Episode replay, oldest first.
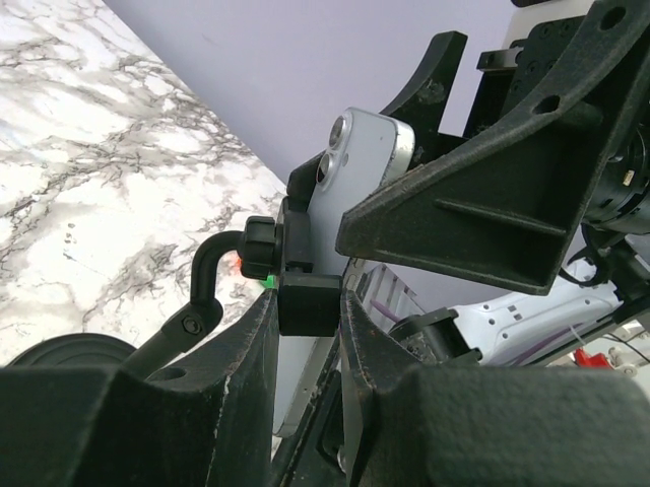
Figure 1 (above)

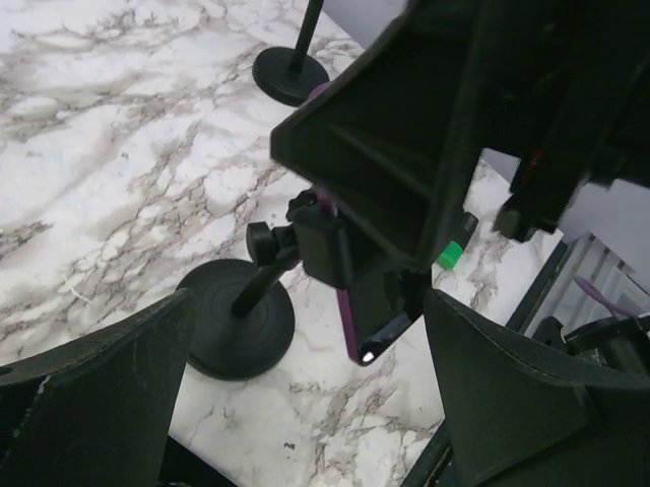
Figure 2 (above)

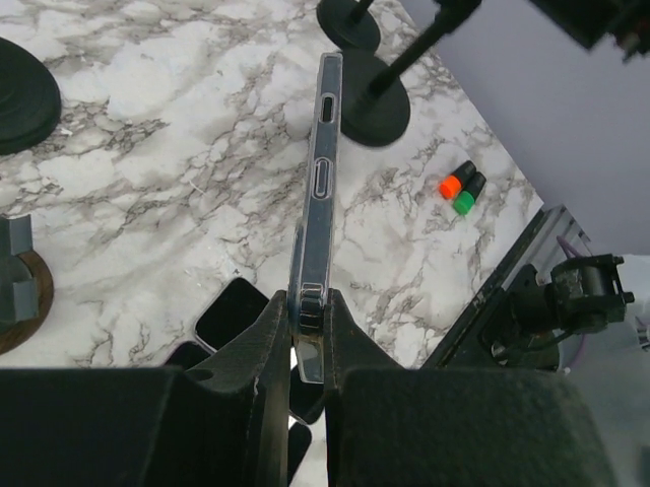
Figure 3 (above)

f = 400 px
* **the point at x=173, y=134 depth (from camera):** 405 mm
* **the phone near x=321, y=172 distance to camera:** 147 mm
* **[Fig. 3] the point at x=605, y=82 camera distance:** 629 mm
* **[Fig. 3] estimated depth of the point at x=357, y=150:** 537 mm
